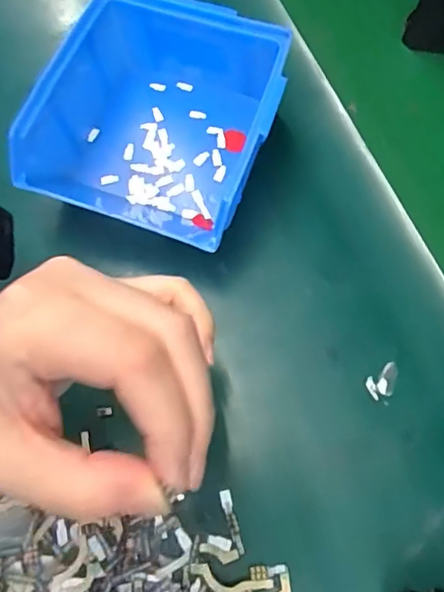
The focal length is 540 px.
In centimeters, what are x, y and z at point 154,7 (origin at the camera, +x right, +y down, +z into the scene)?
(-4.0, -17.1, 29.6)

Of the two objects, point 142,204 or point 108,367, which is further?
point 142,204

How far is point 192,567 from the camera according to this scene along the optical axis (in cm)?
26.6

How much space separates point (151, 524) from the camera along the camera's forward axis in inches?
10.74

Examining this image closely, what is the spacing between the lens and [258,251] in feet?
1.022

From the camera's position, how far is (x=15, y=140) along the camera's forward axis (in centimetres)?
26.9

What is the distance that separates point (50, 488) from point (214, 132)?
0.233 m

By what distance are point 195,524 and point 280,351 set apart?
9.2 centimetres

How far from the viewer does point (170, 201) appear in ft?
1.061

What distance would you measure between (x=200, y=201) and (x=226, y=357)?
3.71 inches

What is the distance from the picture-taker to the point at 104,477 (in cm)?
16.8

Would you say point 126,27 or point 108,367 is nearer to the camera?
point 108,367

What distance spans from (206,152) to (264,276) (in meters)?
0.089

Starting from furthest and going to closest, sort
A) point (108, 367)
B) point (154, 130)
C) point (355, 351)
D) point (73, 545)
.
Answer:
1. point (154, 130)
2. point (355, 351)
3. point (73, 545)
4. point (108, 367)

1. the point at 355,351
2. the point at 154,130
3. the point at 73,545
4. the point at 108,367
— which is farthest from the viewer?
the point at 154,130

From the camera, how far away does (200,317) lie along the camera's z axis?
21.0 cm

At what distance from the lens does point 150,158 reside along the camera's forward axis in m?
0.330

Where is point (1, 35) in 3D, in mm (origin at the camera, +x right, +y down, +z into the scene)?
(-164, -194, 375)

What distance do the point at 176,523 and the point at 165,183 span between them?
18.4cm

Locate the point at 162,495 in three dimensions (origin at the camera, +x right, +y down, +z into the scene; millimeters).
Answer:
(-17, 56, 165)

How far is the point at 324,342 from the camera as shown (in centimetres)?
29.9

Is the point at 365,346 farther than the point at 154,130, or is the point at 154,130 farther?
the point at 154,130

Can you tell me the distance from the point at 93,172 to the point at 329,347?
0.177 metres
